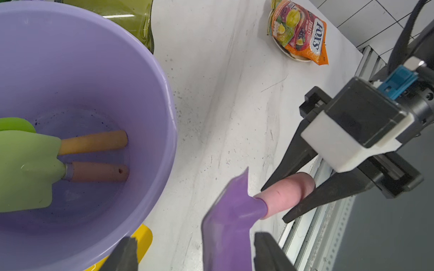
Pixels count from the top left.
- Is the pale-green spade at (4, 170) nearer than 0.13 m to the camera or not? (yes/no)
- no
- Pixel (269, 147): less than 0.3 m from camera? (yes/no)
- no
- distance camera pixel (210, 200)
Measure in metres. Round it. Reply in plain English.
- The distance from the camera to pixel (210, 200) is 0.40 m.
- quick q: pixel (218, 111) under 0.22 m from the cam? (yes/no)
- no
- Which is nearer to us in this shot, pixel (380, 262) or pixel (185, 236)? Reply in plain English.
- Looking at pixel (380, 262) and pixel (185, 236), what sits nearer the lens is pixel (185, 236).
